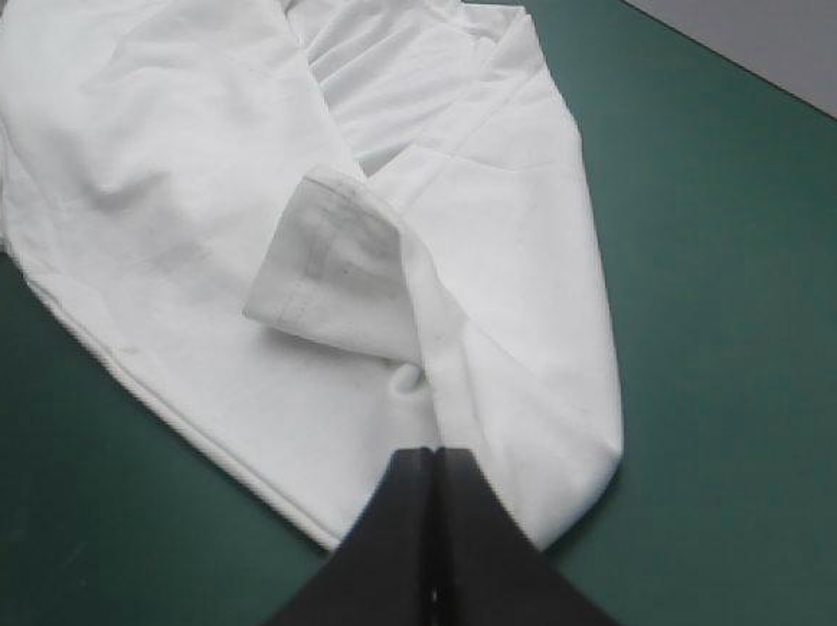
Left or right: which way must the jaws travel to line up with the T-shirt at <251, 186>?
Left.
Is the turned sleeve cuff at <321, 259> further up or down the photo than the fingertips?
Up.
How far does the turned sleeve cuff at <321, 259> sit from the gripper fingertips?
Approx. 0.148 metres.
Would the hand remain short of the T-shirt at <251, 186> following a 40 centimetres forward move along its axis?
No.
